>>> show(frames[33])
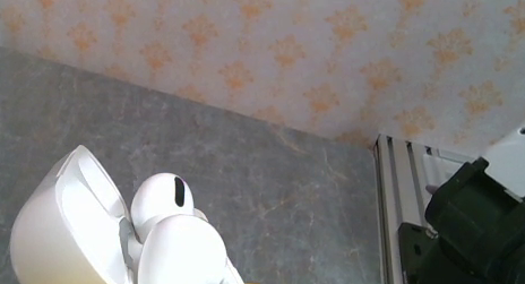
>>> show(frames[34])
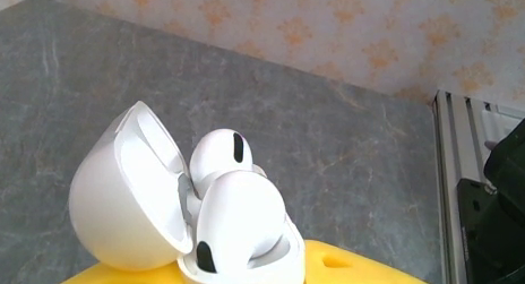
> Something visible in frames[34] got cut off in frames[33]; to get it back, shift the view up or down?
down
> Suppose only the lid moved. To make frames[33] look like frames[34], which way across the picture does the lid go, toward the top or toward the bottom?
toward the top
